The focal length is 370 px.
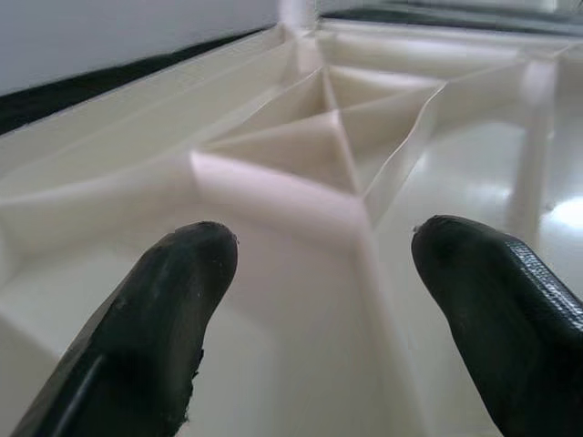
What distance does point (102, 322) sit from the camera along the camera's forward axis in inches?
2.34

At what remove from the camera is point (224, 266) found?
0.096m

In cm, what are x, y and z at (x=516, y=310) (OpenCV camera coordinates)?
(3.8, 1.6, 6.4)

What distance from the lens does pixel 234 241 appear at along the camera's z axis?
0.104m

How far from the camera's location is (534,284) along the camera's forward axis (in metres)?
0.064

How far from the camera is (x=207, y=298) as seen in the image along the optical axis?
0.084 m

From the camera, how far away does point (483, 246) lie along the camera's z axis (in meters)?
0.074

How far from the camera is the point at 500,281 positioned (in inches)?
2.64

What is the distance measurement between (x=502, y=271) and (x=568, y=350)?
1.6 centimetres

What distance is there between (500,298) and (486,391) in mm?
19

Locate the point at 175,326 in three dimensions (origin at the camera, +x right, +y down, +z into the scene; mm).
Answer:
(-21, 19, 65)

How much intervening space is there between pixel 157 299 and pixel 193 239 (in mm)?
22

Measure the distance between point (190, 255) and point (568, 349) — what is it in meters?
0.066

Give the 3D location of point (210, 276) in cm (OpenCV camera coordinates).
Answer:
(-2.0, 1.4, 8.6)

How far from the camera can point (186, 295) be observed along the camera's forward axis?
70 mm

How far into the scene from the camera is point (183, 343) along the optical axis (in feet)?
0.226
